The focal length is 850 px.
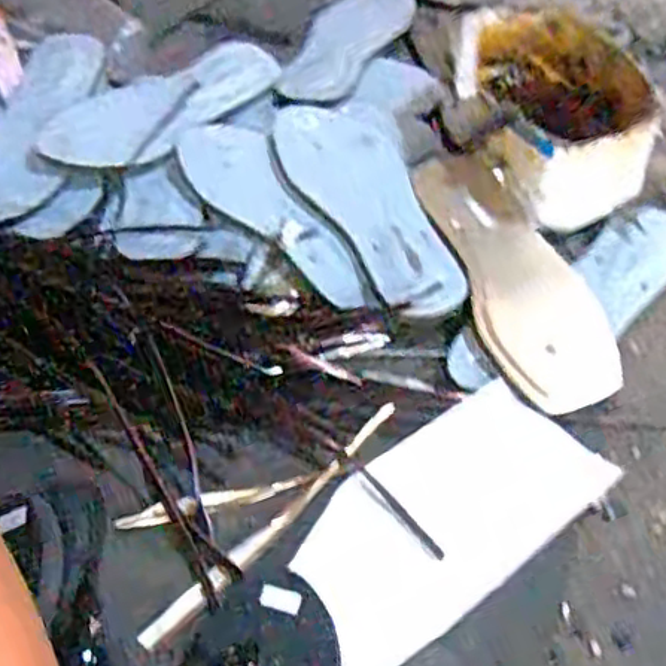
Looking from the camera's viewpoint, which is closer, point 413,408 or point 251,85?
point 413,408

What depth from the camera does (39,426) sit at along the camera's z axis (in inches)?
23.21

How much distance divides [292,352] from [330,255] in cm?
9.0

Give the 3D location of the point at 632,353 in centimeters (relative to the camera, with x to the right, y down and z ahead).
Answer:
(22.8, 1.8, 66.0)

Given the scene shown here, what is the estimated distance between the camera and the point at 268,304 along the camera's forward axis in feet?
2.302

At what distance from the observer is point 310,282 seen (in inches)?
27.87

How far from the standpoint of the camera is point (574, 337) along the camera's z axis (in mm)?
658

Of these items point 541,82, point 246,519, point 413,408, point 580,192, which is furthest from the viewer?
point 541,82

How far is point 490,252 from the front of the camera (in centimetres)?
71.2

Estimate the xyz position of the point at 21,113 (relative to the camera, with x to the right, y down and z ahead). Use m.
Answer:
(-0.279, -0.192, 0.797)

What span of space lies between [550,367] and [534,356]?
1.5 cm

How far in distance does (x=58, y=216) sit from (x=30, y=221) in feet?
0.078

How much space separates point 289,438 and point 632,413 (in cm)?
25.3

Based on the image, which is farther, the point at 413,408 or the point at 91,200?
the point at 91,200

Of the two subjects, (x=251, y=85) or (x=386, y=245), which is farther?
(x=251, y=85)

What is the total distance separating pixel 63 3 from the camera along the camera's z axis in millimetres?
975

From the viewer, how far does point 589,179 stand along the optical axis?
28.48 inches

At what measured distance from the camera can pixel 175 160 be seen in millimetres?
779

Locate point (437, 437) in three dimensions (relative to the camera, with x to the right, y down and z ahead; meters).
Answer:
(0.075, 0.076, 0.610)

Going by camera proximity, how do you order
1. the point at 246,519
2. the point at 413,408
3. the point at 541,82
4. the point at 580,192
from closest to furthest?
the point at 246,519
the point at 413,408
the point at 580,192
the point at 541,82

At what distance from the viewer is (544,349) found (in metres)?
0.658

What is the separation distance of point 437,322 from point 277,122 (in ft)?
0.822

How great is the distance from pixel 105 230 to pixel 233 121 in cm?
16.6
